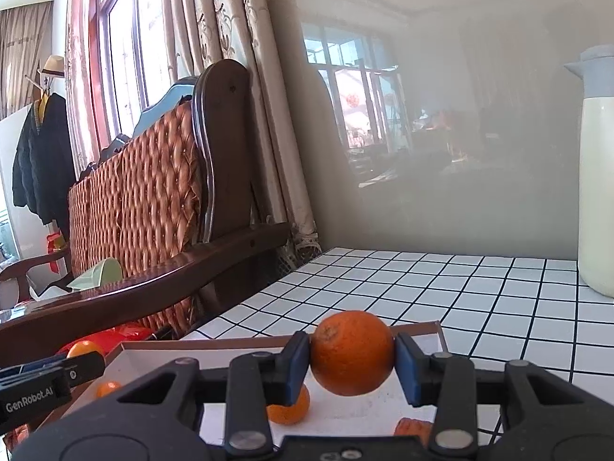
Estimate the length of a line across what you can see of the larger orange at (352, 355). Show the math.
Actual size ≈ 3.2 cm
Opposite edges: (352, 311), (352, 395)
Apparent size = 395 - 311 = 84 px
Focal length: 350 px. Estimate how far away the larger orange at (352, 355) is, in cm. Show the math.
Distance = focal length * actual size / apparent size = 350 * 3.2 / 84 = 13.3 cm
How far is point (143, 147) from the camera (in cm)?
71.0
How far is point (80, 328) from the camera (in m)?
0.340
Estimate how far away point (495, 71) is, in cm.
42.1
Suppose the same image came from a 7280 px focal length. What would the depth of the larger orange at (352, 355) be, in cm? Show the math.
Distance = focal length * actual size / apparent size = 7280 * 3.2 / 84 = 277.3 cm
